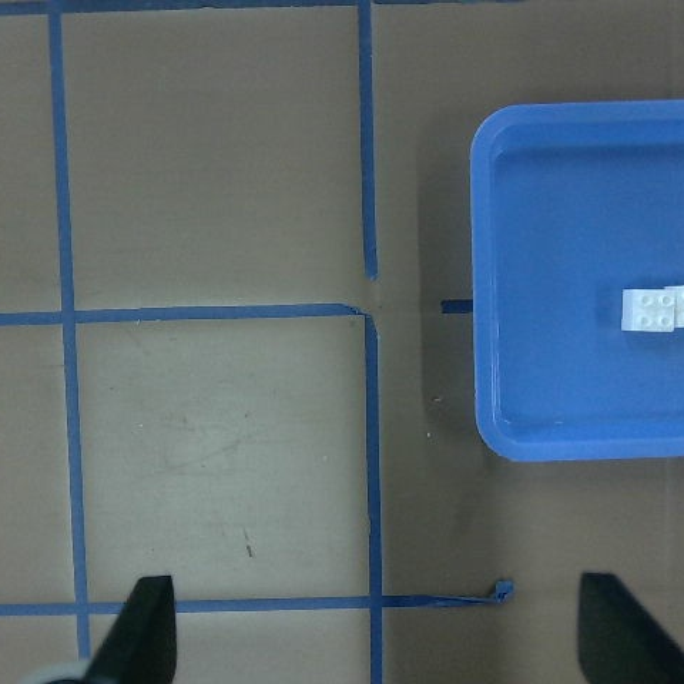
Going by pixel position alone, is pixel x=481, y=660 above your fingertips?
No.
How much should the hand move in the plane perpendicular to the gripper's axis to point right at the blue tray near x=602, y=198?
The offset is 19.9 centimeters right and 13.1 centimeters up.
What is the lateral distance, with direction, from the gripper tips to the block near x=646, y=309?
22.8 centimeters right, approximately.
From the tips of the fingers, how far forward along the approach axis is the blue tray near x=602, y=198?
About 37.8 centimeters along the axis.
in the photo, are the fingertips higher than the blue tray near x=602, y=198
No.
